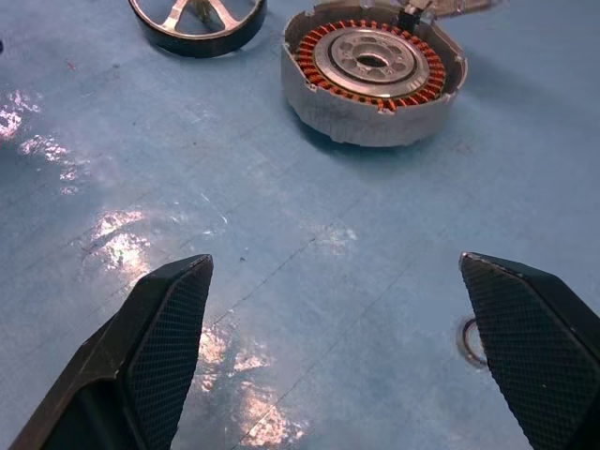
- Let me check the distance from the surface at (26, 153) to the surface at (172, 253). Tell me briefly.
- approx 10 centimeters
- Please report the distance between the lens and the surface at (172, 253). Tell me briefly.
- Roughly 16 centimeters from the viewpoint.
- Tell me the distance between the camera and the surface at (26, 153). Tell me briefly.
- Depth: 18 centimeters.
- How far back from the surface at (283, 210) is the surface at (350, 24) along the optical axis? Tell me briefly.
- 4 centimeters behind.
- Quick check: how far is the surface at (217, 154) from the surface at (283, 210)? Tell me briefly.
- Looks like 5 centimeters.
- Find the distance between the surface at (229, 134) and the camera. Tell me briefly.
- Maybe 20 centimeters.
